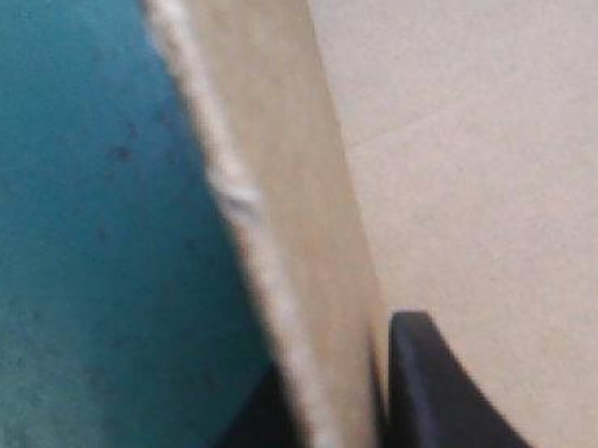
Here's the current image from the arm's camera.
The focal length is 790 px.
Of point (x=149, y=406) and point (x=231, y=443), the shallower in depth is point (x=231, y=443).
The distance between the camera and point (x=447, y=439) comes out to 83 mm.
From point (x=473, y=329) to point (x=149, y=406) it is 78 mm.
From the viewpoint of this photo, point (x=253, y=342) is 190 mm away.
Point (x=42, y=126) is at a depth of 187 mm.
The distance separating point (x=253, y=342) and point (x=447, y=439) is roughly 111 mm.
In camera coordinates, point (x=18, y=103) has a depth of 187 mm.
